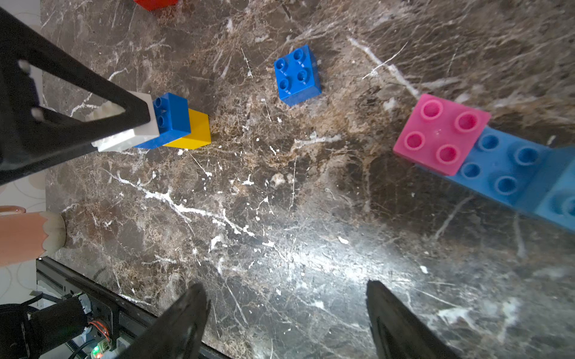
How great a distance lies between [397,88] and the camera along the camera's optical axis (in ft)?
0.483

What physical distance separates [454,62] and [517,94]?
1.53 inches

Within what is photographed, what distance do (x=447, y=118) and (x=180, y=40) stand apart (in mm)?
296

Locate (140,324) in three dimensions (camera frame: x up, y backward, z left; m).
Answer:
(-0.207, -0.305, 0.221)

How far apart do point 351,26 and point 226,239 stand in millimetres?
222

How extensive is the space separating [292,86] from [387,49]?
7.4cm

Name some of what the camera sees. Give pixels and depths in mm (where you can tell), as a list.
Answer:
- pink brick (441,133): 105 mm
- loose blue lego brick (297,74): 157 mm
- longer blue brick (511,167): 107 mm
- red brick (155,2)

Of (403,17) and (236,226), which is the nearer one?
(403,17)

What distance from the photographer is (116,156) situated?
328 millimetres

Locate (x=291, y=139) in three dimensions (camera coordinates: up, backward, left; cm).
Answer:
(3.4, -18.7, -0.5)

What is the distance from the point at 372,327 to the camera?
9.1 cm

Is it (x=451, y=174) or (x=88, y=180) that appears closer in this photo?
(x=451, y=174)

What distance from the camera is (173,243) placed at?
0.876 feet

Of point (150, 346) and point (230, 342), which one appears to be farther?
point (230, 342)

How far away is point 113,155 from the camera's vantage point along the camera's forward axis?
0.332m

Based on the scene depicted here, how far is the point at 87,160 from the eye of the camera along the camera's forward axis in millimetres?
375

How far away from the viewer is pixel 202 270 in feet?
0.801

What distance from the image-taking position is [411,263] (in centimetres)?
14.6
